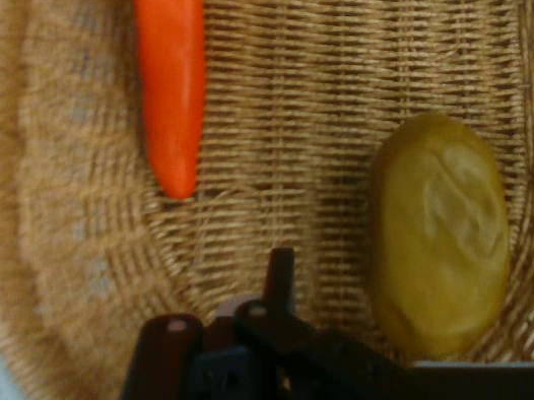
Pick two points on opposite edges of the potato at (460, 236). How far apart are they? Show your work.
Real span ≈ 5.1 cm
Edges: (370, 236), (509, 236)
Apparent span = 509 - 370 = 139 px
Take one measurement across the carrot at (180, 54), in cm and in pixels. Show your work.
Real span ≈ 2.5 cm
Edges: (140, 56), (204, 54)
Apparent span = √((204 - 140)² + (56 - 54)²) = 64 px
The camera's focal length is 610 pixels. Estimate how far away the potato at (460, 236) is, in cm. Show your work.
Depth = focal length × real span / apparent span = 610 × 5.1 / 139 = 22.4 cm
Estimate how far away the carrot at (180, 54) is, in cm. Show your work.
Depth = focal length × real span / apparent span = 610 × 2.5 / 64 = 23.8 cm
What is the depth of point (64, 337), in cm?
21.5
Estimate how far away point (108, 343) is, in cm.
22.5
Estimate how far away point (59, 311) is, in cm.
21.8
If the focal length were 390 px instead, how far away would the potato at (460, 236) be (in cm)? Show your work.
Depth = focal length × real span / apparent span = 390 × 5.1 / 139 = 14.3 cm
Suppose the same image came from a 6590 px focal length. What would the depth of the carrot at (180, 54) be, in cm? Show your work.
Depth = focal length × real span / apparent span = 6590 × 2.5 / 64 = 257.4 cm
